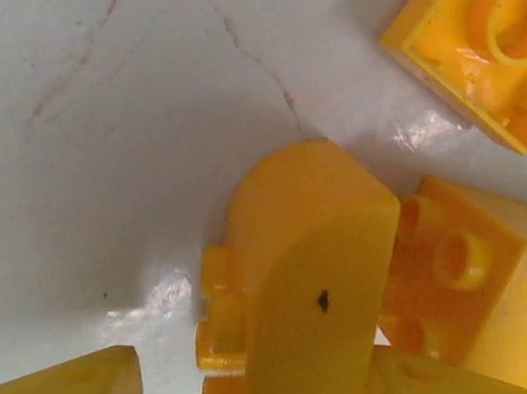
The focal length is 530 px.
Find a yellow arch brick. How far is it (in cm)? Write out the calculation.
Location: (294, 280)
Edge pixels: (209, 306), (373, 338)
Size in pixels = √((373 - 209)² + (338 - 306)²) = 167 px
Actual size ≈ 2.5 cm
Depth = focal length · actual size / size in pixels = 530 · 2.5 / 167 = 7.9 cm
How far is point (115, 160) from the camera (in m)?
0.095
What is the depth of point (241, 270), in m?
0.083
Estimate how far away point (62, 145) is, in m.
0.093
